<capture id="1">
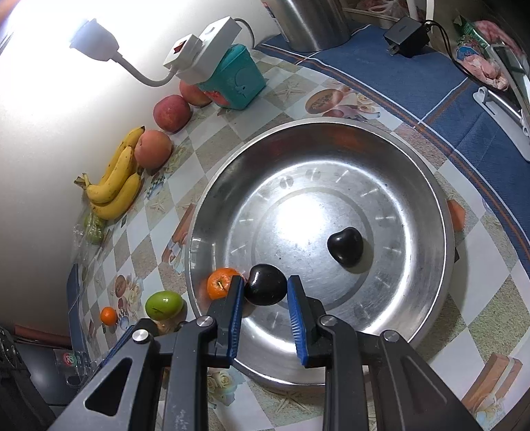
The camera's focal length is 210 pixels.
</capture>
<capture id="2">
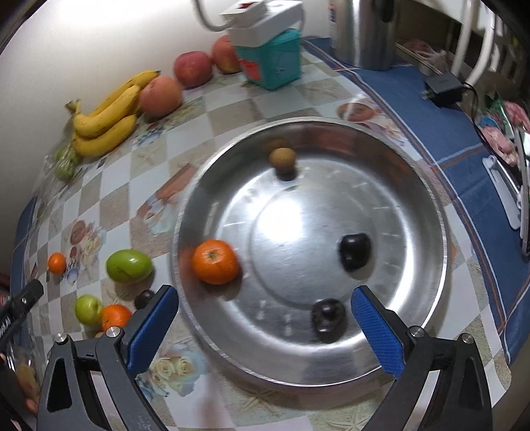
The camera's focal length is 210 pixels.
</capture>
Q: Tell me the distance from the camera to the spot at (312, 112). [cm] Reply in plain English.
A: Its depth is about 23.5cm.
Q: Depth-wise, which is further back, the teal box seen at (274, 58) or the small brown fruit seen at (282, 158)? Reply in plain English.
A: The teal box is farther.
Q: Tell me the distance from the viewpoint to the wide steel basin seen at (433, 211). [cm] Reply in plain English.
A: Looks like 13.6cm.
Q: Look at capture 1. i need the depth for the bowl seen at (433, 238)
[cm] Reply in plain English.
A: Roughly 11.5cm.
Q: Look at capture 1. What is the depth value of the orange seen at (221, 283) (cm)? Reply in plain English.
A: The depth is 17.3cm.
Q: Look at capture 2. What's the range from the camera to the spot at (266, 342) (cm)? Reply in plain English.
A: About 14.2cm.
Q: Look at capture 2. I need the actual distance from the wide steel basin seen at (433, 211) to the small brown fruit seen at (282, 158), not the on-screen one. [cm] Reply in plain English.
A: Straight line: 14.4cm.
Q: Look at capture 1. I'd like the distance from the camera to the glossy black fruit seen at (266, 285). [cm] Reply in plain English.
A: Maybe 12.0cm.
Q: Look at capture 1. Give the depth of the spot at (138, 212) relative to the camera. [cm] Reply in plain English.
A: Its depth is about 32.9cm.
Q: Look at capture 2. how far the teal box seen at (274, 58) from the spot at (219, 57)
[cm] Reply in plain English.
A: roughly 12.5cm
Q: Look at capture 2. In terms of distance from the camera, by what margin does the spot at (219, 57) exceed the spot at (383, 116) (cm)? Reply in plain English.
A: 6.3cm behind.
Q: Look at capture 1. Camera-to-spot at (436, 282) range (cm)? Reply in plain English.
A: It's about 9.9cm away.
